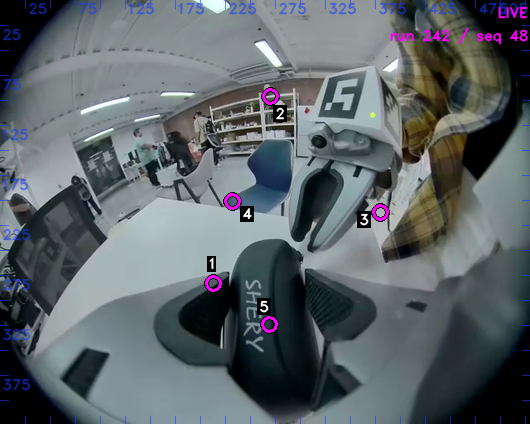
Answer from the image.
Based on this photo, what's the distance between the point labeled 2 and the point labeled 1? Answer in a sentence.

The vector from the point labeled 2 to the point labeled 1 has a length of 171.8 inches.

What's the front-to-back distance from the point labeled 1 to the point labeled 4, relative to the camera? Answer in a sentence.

The depth of the point labeled 4 minus the depth of the point labeled 1 comes out to 36.6 inches.

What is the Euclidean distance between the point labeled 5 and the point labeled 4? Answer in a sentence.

The estimated distance from the point labeled 4 to the point labeled 5 is 39.1 inches.

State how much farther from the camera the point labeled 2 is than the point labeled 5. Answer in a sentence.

Behind the point labeled 5, at a greater camera distance, sits the point labeled 2, by 109.9 inches.

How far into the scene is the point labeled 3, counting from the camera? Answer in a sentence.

The range from the camera to the point labeled 3 is 60.5 inches.

